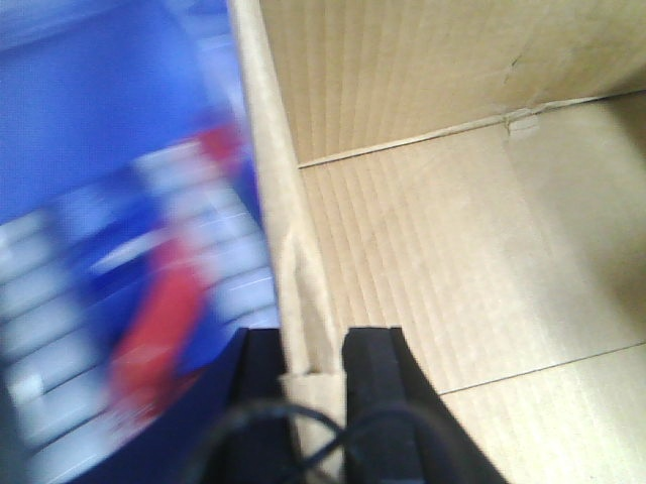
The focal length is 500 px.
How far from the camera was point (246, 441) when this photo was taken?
75 millimetres

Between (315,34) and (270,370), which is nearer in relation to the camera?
(270,370)

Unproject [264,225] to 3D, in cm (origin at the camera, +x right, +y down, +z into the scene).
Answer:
(-0.9, 0.1, 9.7)

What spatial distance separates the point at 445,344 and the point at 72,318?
0.848ft

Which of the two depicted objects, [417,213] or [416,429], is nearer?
[416,429]

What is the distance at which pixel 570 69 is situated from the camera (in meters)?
0.289

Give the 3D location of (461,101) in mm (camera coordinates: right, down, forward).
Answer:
(88, -70, 294)

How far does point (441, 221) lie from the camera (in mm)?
303

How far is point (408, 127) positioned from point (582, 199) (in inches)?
4.59

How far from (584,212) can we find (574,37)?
0.105 m

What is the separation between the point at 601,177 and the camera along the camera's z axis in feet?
1.033

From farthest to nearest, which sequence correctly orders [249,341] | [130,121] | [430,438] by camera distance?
[130,121] > [249,341] > [430,438]

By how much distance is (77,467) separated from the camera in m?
0.315

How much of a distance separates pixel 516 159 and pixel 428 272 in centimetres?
9.6

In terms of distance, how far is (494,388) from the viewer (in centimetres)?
27.3

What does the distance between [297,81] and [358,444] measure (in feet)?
0.636

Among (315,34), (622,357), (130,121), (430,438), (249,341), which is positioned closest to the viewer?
(430,438)

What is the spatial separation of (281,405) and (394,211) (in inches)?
9.22

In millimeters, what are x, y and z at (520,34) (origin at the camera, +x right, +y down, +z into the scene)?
(104, -92, 249)

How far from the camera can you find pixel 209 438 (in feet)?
0.233

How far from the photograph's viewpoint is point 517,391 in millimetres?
272

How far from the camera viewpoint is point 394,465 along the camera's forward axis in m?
0.069

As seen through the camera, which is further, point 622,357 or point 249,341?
point 622,357
